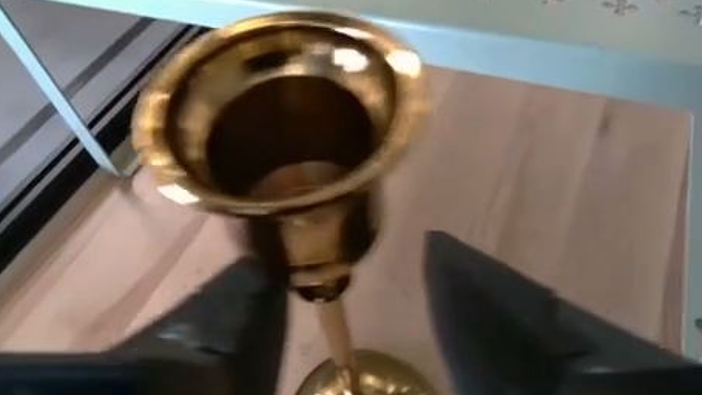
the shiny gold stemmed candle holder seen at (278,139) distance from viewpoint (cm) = 7.9
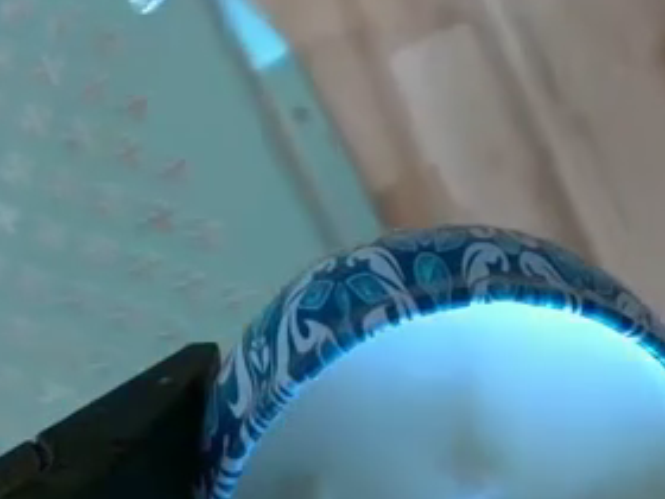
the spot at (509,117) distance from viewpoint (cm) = 30.7
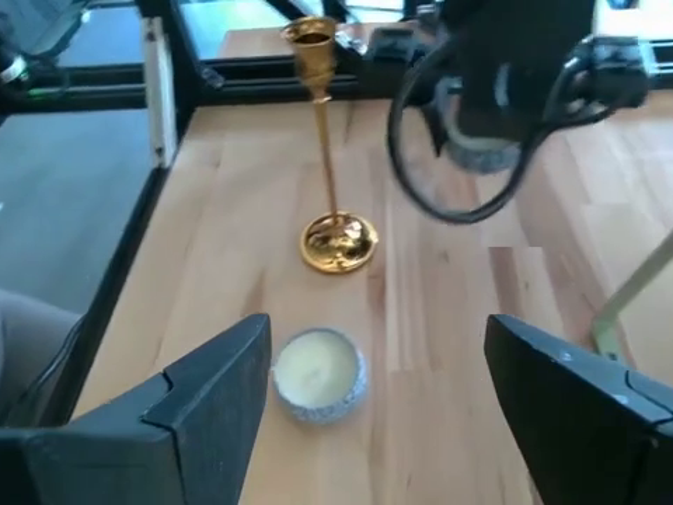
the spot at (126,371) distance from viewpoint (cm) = 34.6
